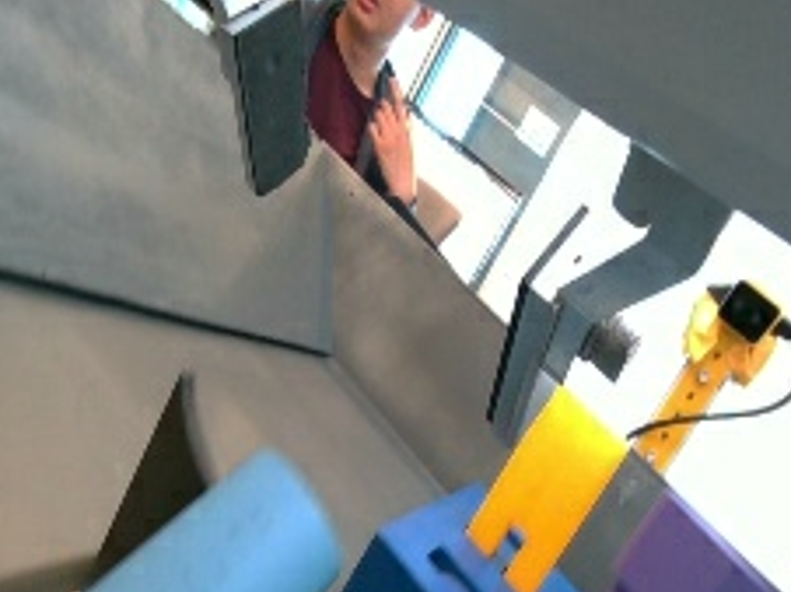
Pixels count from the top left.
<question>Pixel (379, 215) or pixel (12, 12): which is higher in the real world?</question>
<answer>pixel (379, 215)</answer>
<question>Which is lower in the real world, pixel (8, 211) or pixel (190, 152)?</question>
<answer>pixel (8, 211)</answer>
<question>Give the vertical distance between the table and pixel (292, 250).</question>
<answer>5.9 centimetres</answer>
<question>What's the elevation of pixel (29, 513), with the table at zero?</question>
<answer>0.0 centimetres</answer>
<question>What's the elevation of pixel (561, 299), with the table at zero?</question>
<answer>16.5 centimetres</answer>
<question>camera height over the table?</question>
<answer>15.8 centimetres</answer>
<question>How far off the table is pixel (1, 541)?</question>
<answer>0.0 centimetres</answer>
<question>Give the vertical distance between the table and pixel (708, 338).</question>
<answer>25.8 centimetres</answer>
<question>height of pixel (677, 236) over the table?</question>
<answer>18.1 centimetres</answer>
